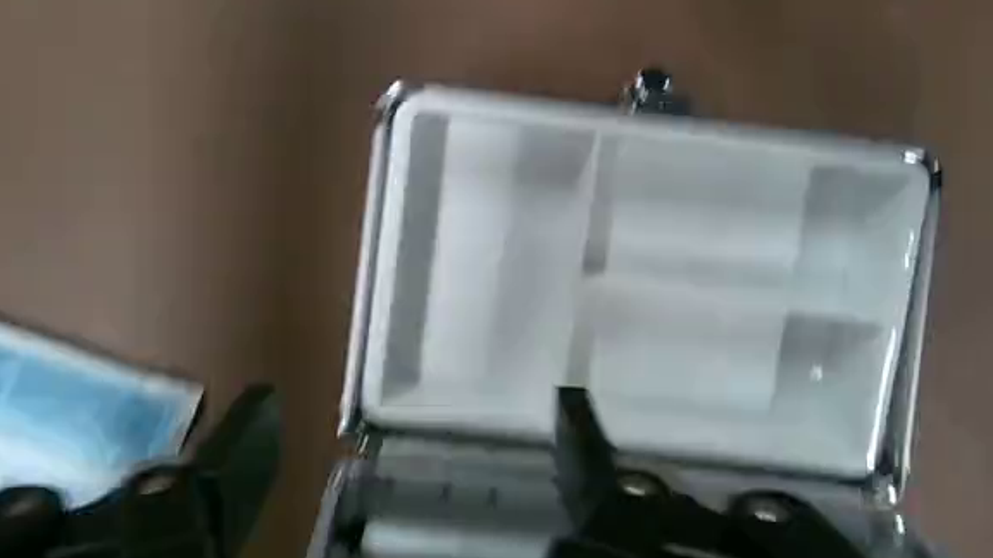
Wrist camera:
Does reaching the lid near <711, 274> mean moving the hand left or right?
right
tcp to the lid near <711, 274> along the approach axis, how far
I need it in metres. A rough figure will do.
0.14 metres
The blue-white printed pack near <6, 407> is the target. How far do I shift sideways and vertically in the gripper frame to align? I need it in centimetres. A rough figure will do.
27 centimetres left / 11 centimetres down
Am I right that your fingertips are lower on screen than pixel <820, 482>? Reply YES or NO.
NO
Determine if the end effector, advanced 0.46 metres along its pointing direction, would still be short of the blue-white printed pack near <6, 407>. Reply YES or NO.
NO
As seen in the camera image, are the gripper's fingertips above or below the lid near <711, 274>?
below
